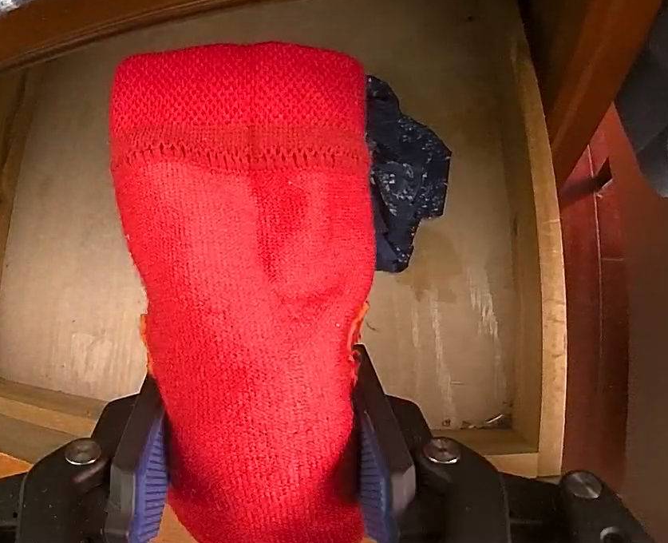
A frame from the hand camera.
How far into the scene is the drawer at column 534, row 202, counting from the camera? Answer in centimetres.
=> Somewhere near 18.2 centimetres.
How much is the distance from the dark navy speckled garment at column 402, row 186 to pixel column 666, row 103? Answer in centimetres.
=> Somewhere around 12.3 centimetres.
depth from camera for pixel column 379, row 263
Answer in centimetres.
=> That's 24.5 centimetres.
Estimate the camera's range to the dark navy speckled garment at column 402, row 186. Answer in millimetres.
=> 219 millimetres, roughly.
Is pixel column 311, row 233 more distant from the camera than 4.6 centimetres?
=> yes
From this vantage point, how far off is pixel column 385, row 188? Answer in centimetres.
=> Roughly 22.1 centimetres.
